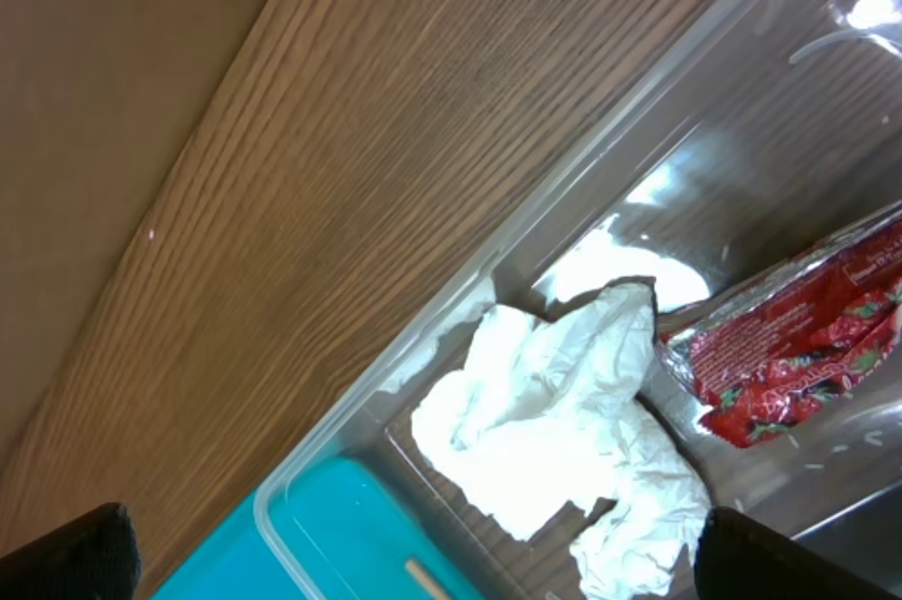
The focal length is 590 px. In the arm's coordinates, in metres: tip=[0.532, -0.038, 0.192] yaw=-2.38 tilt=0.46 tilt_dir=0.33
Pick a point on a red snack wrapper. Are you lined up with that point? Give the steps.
Red snack wrapper: at (807, 326)
Where the gripper would land: (585, 313)
Offset right in the image ≈ 0.080 m
Offset up in the image ≈ 0.005 m (measured parallel to the ground, though from here the point appears below the landing spot)
Image right, in the arm's axes = (cos(yaw), sin(yaw)) = (cos(-2.38), sin(-2.38)) = (-0.724, -0.690)
Image up, in the arm's axes = (-sin(yaw), cos(yaw)) = (0.690, -0.724)
Move = offset right × image right + offset up × image up = 0.080 × (-0.724, -0.690) + 0.005 × (0.690, -0.724) = (-0.054, -0.059) m
Target = tip + move = (0.532, -0.038) + (-0.054, -0.059) = (0.478, -0.097) m
Length of the move = √((-0.054)² + (-0.059)²) = 0.080 m
Lined up (within 0.02 m)? 0.080 ≥ 0.02, so no
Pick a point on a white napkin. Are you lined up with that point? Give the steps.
White napkin: at (534, 431)
Where the gripper would land: (585, 313)
Offset right in the image ≈ -0.016 m
Offset up in the image ≈ -0.052 m
Image right, in the arm's axes = (cos(yaw), sin(yaw)) = (cos(-2.38), sin(-2.38)) = (-0.724, -0.690)
Image up, in the arm's axes = (-sin(yaw), cos(yaw)) = (0.690, -0.724)
Move = offset right × image right + offset up × image up = -0.016 × (-0.724, -0.690) + (-0.052) × (0.690, -0.724) = (-0.024, 0.049) m
Target = tip + move = (0.532, -0.038) + (-0.024, 0.049) = (0.508, 0.011) m
Length of the move = √((-0.024)² + 0.049²) = 0.055 m
Lined up (within 0.02 m)? 0.055 ≥ 0.02, so no
